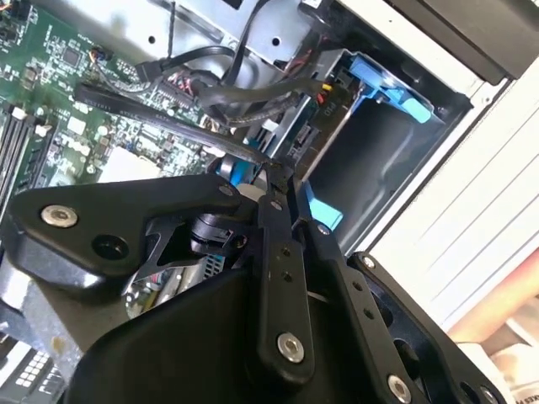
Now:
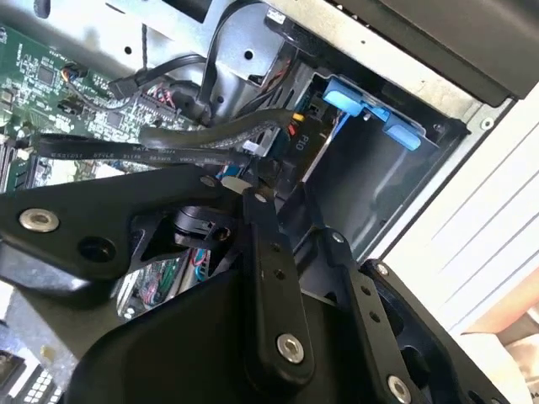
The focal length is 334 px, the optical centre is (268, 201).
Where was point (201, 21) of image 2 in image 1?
[237, 7]
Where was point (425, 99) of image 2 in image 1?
[438, 74]
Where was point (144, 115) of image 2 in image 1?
[162, 101]
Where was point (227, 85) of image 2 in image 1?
[242, 78]
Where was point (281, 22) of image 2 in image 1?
[316, 6]
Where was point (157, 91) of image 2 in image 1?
[177, 78]
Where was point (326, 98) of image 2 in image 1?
[352, 70]
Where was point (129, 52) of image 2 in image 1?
[152, 41]
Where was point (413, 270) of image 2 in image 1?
[404, 267]
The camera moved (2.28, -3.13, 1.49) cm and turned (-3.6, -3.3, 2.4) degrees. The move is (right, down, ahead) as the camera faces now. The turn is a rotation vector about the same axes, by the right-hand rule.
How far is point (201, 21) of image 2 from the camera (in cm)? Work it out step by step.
Match in image 1: (237, 7)
Lens distortion: small
With the camera's turn undone = (237, 7) rotated by (3.6, 3.3, -2.4) degrees = (247, -20)
Parallax in x = 247 - 201 = 46 px
Pixels from centre = 247 - 268 = -21 px
Depth = (focal length · move right - pixels from centre · move ahead) / parallax = (334 · 2.28 - (-21) · 1.49) / 46 = (761.52 - (-31.29)) / 46 = 792.81 / 46 = 17.2 cm
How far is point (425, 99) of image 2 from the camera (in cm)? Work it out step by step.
Match in image 1: (438, 74)
Lens distortion: small
With the camera's turn undone = (438, 74) rotated by (3.6, 3.3, -2.4) degrees = (462, 37)
Parallax in y = 37 - 99 = -62 px
Pixels from centre = 37 - 201 = -164 px
Depth = (focal length · move down - pixels from centre · move ahead) / parallax = (334 · (-3.13) - (-164) · 1.49) / (-62) = (-1045.42 - (-244.36)) / (-62) = -801.06 / (-62) = 12.9 cm
